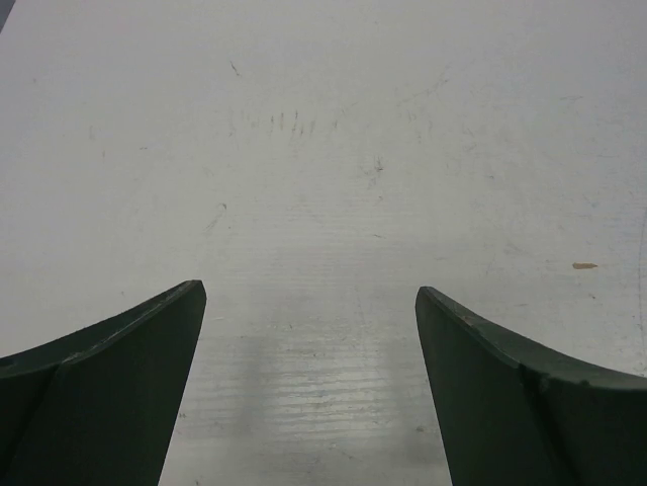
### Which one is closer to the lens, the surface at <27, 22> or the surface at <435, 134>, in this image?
the surface at <435, 134>

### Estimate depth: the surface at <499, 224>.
223 millimeters

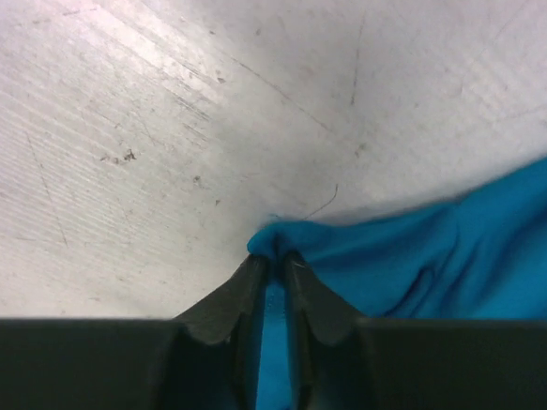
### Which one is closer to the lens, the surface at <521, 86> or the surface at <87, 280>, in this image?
the surface at <521, 86>

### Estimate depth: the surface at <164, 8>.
101 millimeters

